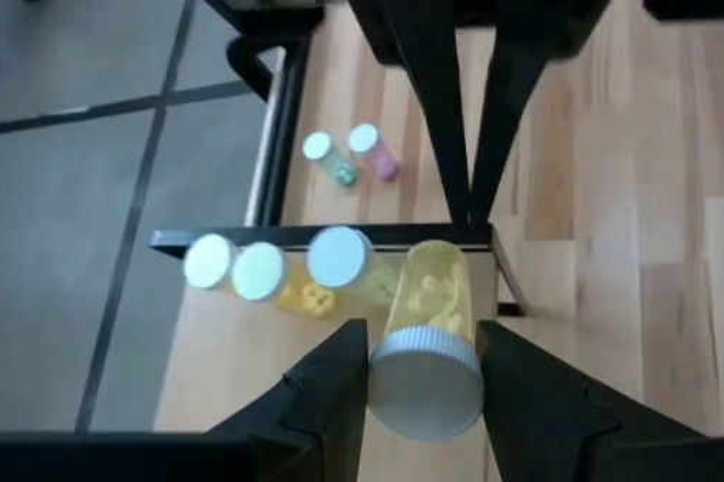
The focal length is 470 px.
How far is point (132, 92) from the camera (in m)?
2.01
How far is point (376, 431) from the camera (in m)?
0.23
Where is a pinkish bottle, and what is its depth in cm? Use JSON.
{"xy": [366, 144], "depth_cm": 38.4}
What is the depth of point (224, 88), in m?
1.79
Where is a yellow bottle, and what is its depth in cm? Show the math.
Position in the image: (347, 267)
Endpoints: (344, 292), (364, 235)
Apparent size = sqrt((364 - 344)^2 + (292 - 235)^2) = 60 px
True size ≈ 2.5 cm
Depth = focal length * true size / apparent size = 470 * 2.5 / 60 = 19.6 cm
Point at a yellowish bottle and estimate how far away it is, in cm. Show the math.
Position in the image: (423, 366)
Endpoints: (382, 341), (473, 341)
Apparent size = 473 - 382 = 91 px
True size ≈ 1.9 cm
Depth = focal length * true size / apparent size = 470 * 1.9 / 91 = 9.8 cm
